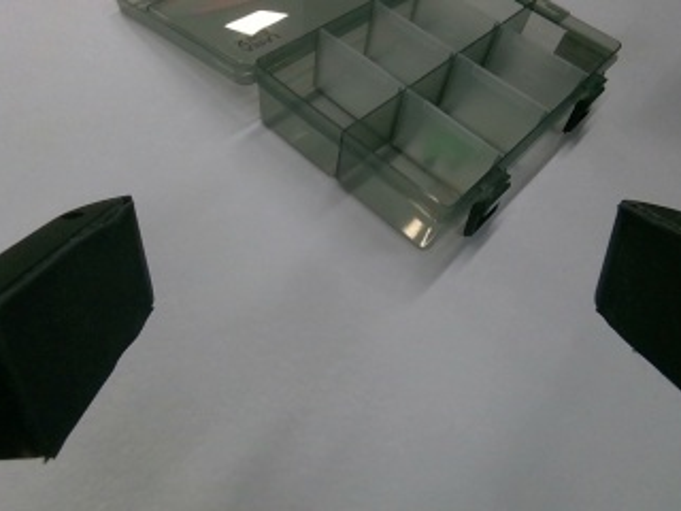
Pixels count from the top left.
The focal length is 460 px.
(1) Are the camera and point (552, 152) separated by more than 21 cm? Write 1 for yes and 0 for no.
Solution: 1
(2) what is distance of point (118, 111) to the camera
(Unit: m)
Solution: 0.264 m
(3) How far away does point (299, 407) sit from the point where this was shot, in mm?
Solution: 190 mm
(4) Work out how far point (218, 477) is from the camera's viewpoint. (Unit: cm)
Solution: 17.2 cm
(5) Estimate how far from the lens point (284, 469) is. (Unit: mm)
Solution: 177 mm
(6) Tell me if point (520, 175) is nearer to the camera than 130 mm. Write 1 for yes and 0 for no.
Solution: 0
